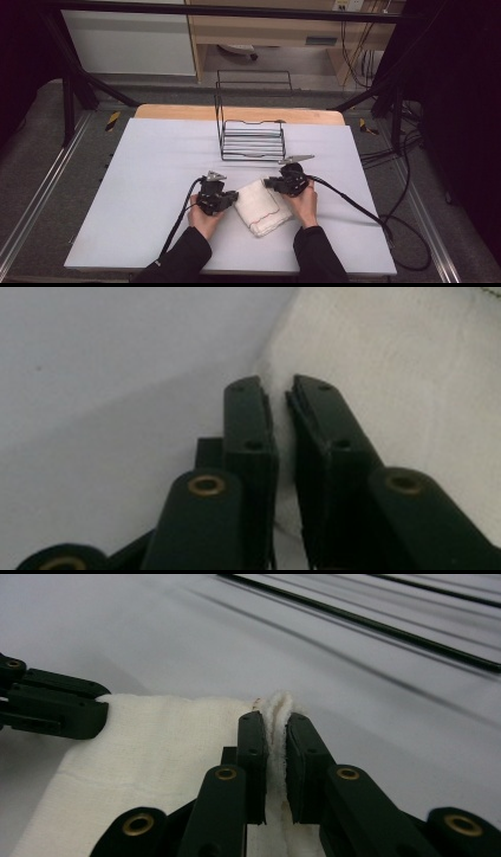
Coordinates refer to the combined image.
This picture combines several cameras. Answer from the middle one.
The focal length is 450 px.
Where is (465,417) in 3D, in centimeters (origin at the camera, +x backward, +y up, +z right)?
(-12.9, 0.3, 6.1)

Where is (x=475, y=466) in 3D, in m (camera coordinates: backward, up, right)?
(-0.124, -0.010, 0.061)

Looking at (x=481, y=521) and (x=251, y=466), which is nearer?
(x=251, y=466)

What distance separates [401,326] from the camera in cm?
13.2

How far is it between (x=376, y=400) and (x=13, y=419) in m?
0.090

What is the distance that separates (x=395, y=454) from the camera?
112 millimetres

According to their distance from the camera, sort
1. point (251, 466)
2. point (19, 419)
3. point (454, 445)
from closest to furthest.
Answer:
point (251, 466)
point (19, 419)
point (454, 445)

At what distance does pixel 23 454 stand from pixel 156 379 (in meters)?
0.037

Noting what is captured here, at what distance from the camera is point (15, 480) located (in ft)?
0.317

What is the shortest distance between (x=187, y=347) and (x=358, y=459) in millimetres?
70

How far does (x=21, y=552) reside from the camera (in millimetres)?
92

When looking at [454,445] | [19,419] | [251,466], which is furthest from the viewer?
[454,445]

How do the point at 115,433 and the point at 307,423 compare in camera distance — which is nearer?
the point at 307,423

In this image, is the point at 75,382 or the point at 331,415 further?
the point at 75,382

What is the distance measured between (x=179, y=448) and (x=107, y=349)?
33mm

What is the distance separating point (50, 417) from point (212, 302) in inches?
2.31

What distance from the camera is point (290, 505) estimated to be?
0.320 feet

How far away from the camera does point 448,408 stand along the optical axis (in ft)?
0.419

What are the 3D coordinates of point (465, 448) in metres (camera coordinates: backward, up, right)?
(-0.125, -0.005, 0.058)

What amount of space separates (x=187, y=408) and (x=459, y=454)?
74 mm

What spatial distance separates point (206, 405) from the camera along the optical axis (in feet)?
0.391

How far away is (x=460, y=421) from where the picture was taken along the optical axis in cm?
12.8

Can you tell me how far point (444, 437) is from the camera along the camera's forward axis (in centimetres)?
12.3
